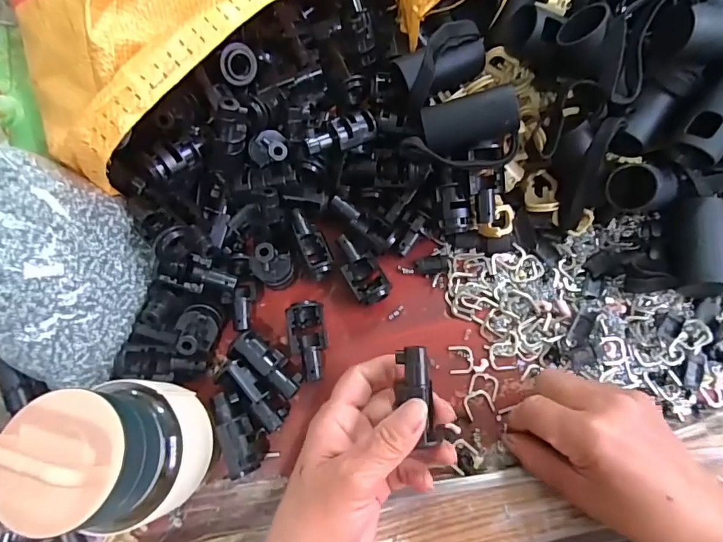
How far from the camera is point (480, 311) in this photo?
32.0 cm

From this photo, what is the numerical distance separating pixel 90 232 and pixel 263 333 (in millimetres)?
127

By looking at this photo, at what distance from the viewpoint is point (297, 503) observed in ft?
0.71

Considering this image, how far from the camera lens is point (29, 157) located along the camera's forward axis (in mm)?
255

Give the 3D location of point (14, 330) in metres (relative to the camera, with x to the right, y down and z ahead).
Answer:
(-0.191, 0.033, 0.246)

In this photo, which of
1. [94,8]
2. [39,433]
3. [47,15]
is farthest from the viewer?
[47,15]

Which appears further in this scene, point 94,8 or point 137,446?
point 94,8

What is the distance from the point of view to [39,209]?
24.5 centimetres

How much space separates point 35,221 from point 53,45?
14.0 centimetres

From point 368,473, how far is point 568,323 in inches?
6.92

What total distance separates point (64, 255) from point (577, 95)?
0.35 metres

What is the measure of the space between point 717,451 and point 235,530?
30.5cm

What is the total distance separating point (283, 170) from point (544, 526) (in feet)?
0.92

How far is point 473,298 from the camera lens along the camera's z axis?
0.32m

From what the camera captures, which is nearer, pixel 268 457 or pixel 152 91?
pixel 152 91

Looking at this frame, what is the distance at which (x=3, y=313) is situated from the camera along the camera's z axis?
0.780 feet

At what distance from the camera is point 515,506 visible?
274 mm

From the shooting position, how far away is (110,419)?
0.20 m

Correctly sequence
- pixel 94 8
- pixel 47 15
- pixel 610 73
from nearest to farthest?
1. pixel 94 8
2. pixel 610 73
3. pixel 47 15

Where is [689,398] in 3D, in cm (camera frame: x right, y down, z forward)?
(22.0, 8.5, 29.8)

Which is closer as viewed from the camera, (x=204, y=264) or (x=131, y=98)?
(x=131, y=98)

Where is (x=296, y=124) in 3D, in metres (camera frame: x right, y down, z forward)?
(-0.046, -0.104, 0.318)

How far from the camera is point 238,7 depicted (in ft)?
0.85
